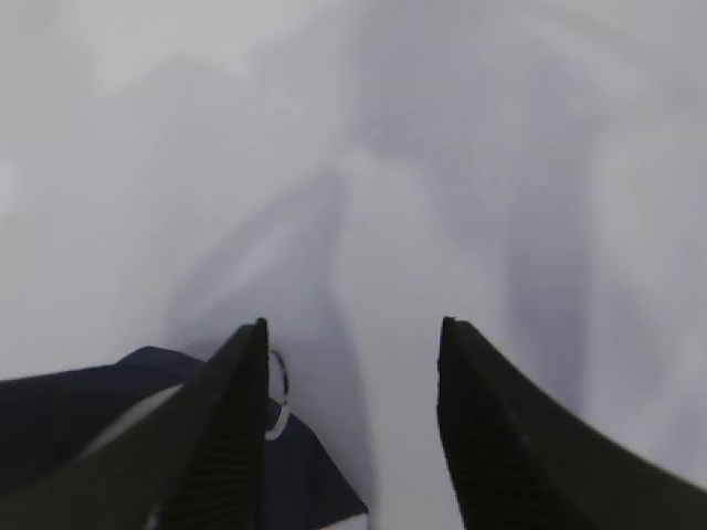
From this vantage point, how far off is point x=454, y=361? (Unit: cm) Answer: That's 10.4cm.
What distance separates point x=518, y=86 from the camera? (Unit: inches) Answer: Roughly 10.8in.
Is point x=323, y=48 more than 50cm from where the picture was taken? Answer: no
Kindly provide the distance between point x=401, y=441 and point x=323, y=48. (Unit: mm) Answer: Estimated: 209mm.
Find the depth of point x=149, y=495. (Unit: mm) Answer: Point x=149, y=495 sits about 62mm away.
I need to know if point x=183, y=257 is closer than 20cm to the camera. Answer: no
